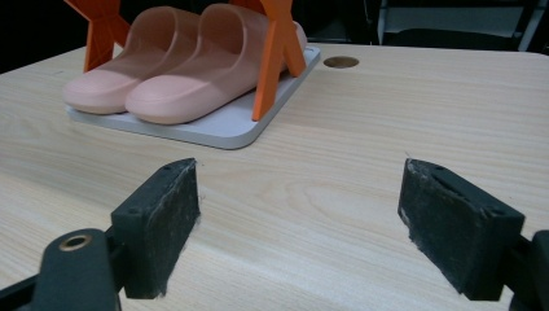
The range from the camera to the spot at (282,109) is 29.8cm.
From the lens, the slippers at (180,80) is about 26.4cm away.
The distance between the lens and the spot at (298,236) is 16.9cm.
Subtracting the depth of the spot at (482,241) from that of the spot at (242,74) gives 22.5cm.
